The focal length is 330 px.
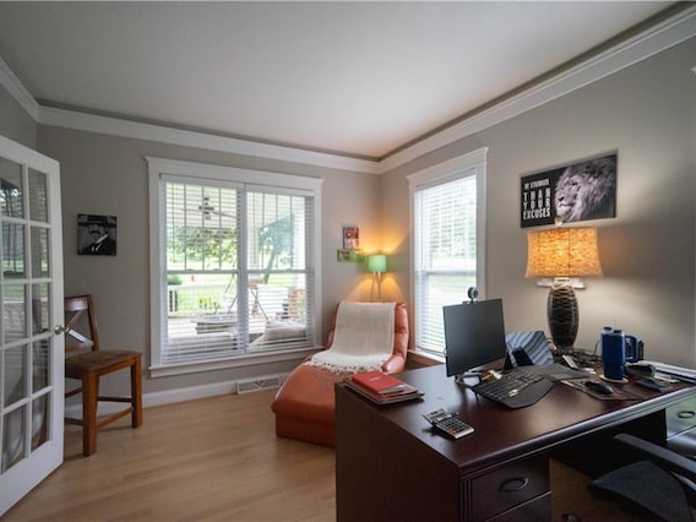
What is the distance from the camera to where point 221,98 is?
8.60 feet

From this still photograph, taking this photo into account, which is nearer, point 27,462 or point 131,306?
point 27,462

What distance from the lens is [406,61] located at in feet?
7.20

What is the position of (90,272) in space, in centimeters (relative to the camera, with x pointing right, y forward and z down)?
(-223, 278, 10)

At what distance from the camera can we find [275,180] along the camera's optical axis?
139 inches

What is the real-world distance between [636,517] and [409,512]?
103 centimetres

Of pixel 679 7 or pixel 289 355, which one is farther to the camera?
pixel 289 355

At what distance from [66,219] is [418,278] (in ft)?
10.9

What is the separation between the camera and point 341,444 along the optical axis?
1.42 metres

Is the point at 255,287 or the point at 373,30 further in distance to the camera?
the point at 255,287

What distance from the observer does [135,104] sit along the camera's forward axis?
2.70m

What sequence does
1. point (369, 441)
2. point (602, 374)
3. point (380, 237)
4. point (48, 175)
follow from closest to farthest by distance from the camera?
point (369, 441), point (602, 374), point (48, 175), point (380, 237)

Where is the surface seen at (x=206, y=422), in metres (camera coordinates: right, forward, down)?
(-1.18, 2.71, 1.34)

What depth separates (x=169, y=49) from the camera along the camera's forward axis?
6.60ft

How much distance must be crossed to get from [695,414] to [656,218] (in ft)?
3.32

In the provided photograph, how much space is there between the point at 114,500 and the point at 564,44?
375 centimetres

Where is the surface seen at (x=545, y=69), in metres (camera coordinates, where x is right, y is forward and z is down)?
(1.37, 2.34, -1.33)

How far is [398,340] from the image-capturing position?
3338mm

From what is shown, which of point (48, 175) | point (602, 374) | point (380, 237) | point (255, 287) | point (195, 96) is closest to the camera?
point (602, 374)

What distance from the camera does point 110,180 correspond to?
9.40 ft

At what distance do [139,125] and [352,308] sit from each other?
2.69 metres

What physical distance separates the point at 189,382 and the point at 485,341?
112 inches

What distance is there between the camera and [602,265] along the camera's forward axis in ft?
6.98
